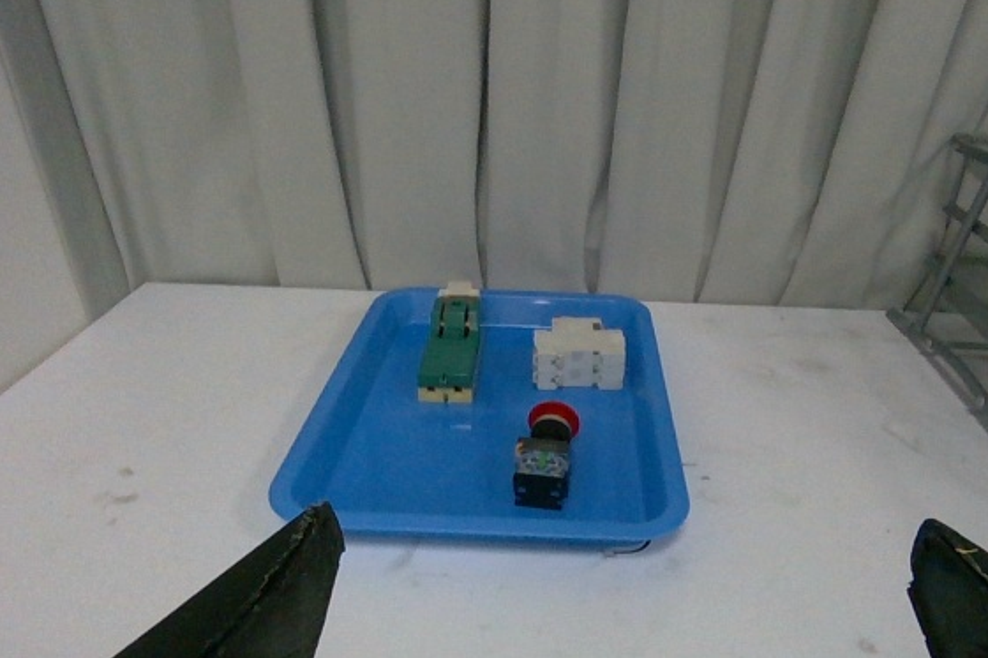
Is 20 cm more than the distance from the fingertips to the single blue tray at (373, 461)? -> Nope
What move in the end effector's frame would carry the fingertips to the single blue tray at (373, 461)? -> It's 136 mm to the left, 245 mm down and 328 mm forward.
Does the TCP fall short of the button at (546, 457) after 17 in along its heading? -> Nope
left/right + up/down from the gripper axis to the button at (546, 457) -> The sideways and vertical offset from the gripper's axis to the button at (546, 457) is 11 mm to the left and 218 mm down.
